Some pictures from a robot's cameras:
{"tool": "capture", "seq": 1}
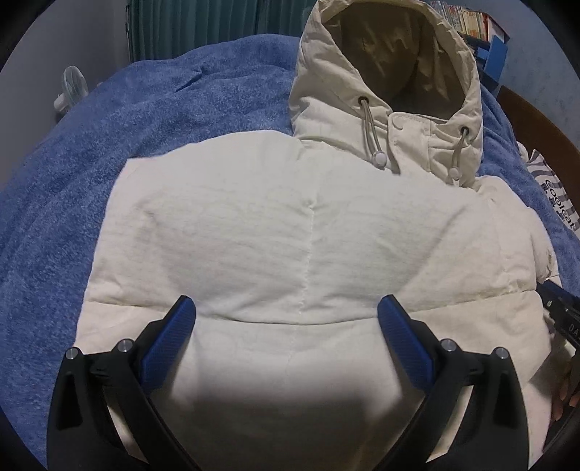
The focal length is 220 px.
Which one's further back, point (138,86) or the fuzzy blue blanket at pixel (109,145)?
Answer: point (138,86)
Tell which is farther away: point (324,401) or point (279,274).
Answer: point (279,274)
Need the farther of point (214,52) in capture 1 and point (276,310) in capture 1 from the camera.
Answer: point (214,52) in capture 1
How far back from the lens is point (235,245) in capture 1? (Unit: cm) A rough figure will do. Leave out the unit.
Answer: 12
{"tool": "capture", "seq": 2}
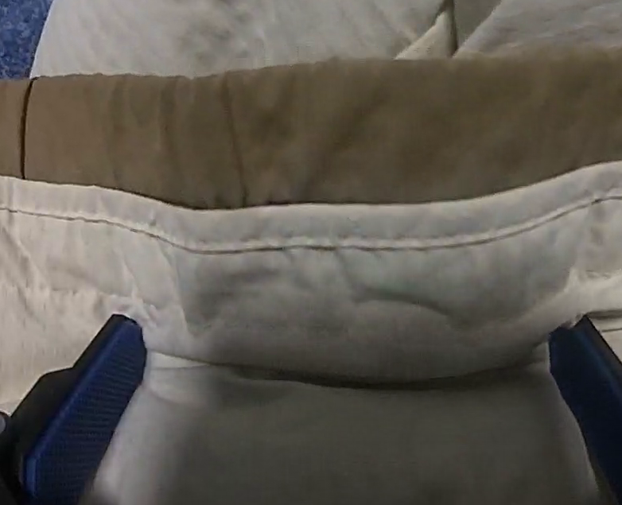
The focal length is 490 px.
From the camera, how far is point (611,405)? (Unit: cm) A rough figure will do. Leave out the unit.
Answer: 8
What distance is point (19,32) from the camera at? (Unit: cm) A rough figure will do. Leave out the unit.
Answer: 13
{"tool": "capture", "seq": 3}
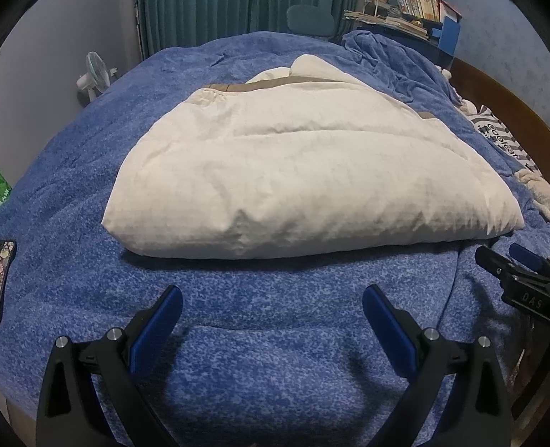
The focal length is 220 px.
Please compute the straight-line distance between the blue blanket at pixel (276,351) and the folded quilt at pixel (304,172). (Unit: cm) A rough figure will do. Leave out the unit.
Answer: 12
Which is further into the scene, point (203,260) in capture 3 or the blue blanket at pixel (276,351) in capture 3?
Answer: point (203,260) in capture 3
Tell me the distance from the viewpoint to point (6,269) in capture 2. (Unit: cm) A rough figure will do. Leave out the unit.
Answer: 12
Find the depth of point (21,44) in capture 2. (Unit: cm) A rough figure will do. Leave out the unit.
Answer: 13
